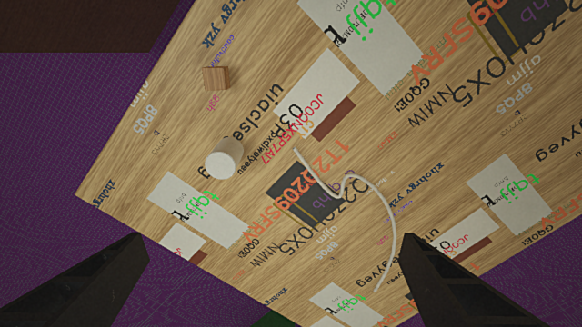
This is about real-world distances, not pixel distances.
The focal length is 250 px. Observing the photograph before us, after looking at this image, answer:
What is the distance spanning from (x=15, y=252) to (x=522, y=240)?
257.8 centimetres

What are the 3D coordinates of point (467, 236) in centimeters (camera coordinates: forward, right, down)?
(47.5, 34.0, 14.1)

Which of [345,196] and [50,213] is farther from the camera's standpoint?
[50,213]

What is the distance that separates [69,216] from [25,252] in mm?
495

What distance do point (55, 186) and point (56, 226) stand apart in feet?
0.996

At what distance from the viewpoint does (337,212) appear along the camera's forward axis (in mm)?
451

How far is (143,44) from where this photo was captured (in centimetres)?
104.9

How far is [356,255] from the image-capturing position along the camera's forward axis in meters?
0.494

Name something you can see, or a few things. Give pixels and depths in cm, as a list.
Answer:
- cube (215, 77): 32.8 cm
- cylinder (224, 158): 33.6 cm

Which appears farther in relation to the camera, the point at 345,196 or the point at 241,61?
the point at 345,196

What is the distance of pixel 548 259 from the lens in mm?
1674

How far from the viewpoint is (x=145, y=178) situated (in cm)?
42.1

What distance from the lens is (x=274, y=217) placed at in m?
0.456

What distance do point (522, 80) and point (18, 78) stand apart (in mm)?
1863

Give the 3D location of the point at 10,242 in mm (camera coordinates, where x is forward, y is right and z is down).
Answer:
(1600, -1816, 515)

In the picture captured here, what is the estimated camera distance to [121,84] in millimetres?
1200

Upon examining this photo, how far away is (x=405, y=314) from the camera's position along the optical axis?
56.8cm

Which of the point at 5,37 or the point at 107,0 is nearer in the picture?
the point at 5,37
